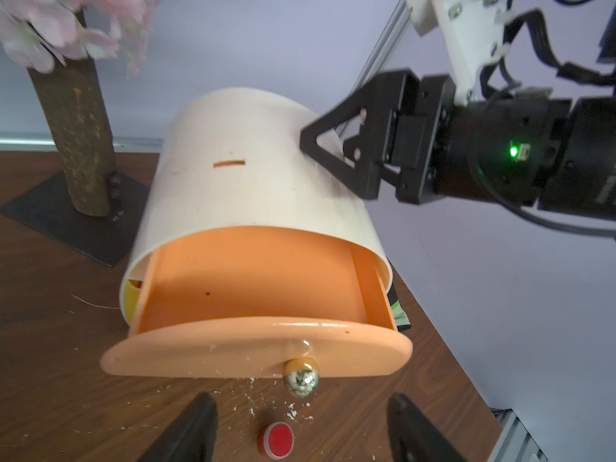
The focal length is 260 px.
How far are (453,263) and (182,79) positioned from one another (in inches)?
24.37

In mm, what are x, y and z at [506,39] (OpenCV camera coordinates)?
(115, -104, 164)

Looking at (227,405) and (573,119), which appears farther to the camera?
(227,405)

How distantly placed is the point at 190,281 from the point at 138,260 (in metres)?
0.035

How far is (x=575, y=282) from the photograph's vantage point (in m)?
0.419

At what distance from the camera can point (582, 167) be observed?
12.8 centimetres

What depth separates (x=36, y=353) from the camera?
248mm

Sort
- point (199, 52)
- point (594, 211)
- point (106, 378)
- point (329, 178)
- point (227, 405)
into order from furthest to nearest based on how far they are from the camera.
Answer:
point (199, 52) > point (227, 405) > point (106, 378) > point (329, 178) > point (594, 211)

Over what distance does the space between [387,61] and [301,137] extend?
0.554 metres

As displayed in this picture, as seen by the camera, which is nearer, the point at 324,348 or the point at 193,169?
the point at 324,348

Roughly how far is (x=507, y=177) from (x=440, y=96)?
0.179 feet

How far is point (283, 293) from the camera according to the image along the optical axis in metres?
0.208

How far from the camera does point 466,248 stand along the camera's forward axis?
53.4 cm

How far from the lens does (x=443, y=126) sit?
0.526 feet

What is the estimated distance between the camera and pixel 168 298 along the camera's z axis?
0.540 feet

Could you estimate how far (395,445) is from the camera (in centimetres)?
8.0

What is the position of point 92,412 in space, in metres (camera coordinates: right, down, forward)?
(-0.219, 0.172, 0.241)

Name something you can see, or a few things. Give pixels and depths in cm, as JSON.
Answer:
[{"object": "open orange drawer", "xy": [256, 279], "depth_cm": 20.5}]
